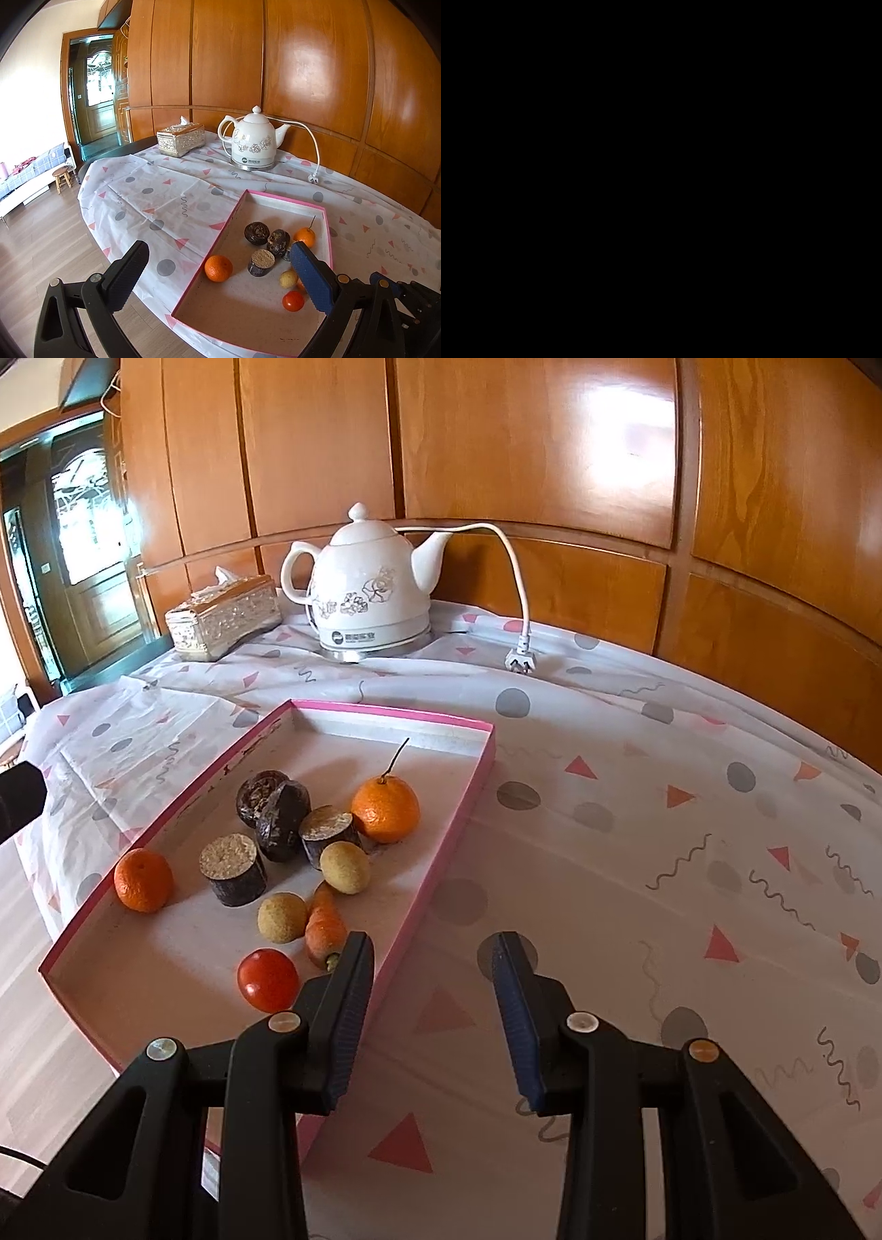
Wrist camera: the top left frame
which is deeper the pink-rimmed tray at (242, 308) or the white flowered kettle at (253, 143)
The white flowered kettle.
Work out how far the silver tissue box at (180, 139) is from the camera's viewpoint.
About 57.4 centimeters.
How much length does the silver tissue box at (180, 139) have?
About 19.8 centimeters.
